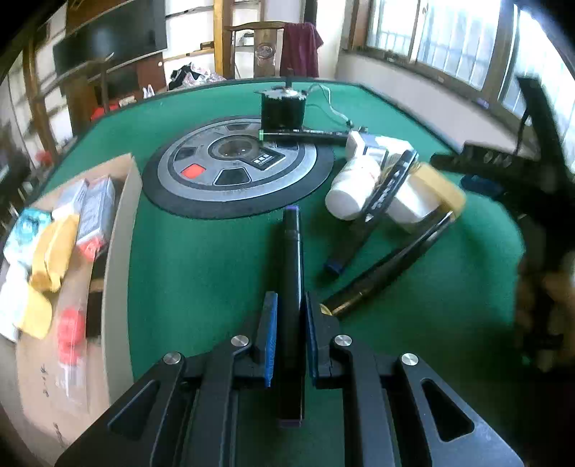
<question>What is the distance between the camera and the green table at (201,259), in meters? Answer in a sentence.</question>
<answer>The range from the camera to the green table at (201,259) is 0.144 m.</answer>
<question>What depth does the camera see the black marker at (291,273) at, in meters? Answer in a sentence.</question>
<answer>The camera is separated from the black marker at (291,273) by 0.123 m.</answer>
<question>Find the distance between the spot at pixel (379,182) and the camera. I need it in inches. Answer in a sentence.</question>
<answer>The depth of the spot at pixel (379,182) is 6.7 in.</answer>
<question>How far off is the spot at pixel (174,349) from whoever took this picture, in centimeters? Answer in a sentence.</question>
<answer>The range from the camera to the spot at pixel (174,349) is 10.6 cm.</answer>
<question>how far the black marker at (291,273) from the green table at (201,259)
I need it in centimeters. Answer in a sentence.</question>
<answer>A string stretched from the black marker at (291,273) to the green table at (201,259) would measure 6.6 cm.</answer>
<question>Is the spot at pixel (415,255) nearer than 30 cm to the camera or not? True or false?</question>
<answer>True</answer>
